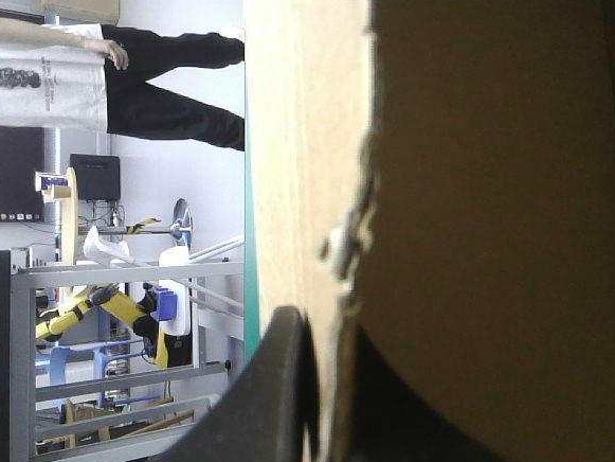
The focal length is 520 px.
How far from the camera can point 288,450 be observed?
0.066 metres

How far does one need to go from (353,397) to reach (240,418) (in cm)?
1.7

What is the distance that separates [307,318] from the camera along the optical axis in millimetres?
107

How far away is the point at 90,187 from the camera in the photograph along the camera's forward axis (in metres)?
4.499

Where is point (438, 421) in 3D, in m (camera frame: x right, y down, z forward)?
(0.018, 0.026, 0.073)

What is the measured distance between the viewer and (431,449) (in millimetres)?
65

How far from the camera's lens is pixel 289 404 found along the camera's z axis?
0.257 ft

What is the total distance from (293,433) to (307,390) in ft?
0.071

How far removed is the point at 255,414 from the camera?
0.076 metres

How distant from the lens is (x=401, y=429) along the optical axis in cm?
7.1

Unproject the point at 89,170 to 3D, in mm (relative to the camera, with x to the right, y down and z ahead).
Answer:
(-1862, -523, 4488)

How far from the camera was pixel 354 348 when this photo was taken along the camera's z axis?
94mm

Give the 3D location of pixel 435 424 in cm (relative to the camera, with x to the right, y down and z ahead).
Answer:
(1.7, 2.6, 7.2)

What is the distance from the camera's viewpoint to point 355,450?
0.066 metres
